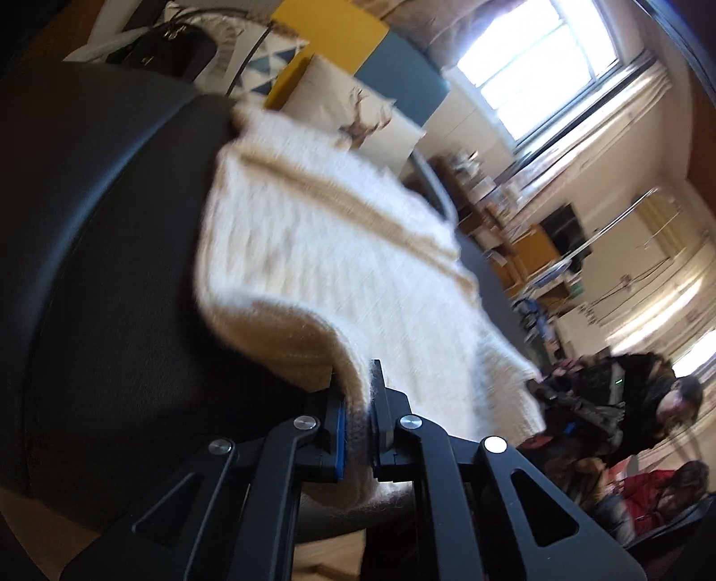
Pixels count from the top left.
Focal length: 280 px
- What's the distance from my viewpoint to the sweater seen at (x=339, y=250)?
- 26.7cm
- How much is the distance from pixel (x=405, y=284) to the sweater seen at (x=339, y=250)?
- 9.4cm
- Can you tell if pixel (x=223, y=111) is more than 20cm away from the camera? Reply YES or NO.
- YES
